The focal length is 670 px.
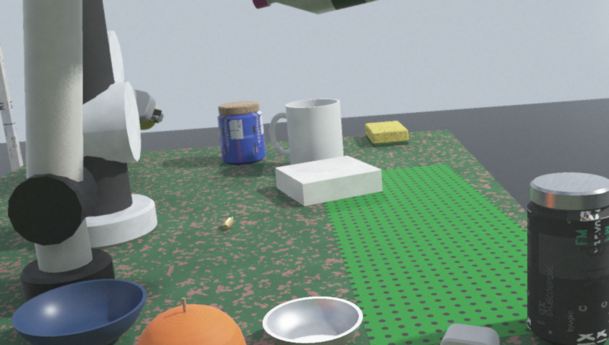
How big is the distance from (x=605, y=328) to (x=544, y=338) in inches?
1.77

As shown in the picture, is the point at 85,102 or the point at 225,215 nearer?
the point at 85,102

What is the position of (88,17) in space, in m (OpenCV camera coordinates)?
(-0.256, -0.184, 0.801)

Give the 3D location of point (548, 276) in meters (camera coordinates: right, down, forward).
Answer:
(0.184, 0.078, 0.508)

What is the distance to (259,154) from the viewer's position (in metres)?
1.222

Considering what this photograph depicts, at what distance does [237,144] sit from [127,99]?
1.247ft

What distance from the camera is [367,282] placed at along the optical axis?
66.9 cm

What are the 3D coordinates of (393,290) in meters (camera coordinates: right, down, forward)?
(0.085, 0.113, 0.647)

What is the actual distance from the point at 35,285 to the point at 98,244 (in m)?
0.175

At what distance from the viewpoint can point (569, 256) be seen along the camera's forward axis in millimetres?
495

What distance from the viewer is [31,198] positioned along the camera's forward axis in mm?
637

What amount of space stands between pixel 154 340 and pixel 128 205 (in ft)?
1.475

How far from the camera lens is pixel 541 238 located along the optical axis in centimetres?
50.6

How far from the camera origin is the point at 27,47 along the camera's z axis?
62.2cm

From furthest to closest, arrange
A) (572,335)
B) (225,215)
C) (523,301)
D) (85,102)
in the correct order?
(225,215) > (85,102) > (523,301) > (572,335)

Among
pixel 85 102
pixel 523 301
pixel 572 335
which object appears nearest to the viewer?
pixel 572 335

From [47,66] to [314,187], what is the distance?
420mm

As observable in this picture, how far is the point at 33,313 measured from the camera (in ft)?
1.987

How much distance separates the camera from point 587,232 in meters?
0.488

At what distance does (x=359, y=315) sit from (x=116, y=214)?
41.3 cm

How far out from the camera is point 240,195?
3.337 feet

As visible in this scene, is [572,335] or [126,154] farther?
[126,154]

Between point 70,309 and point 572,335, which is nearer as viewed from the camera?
point 572,335
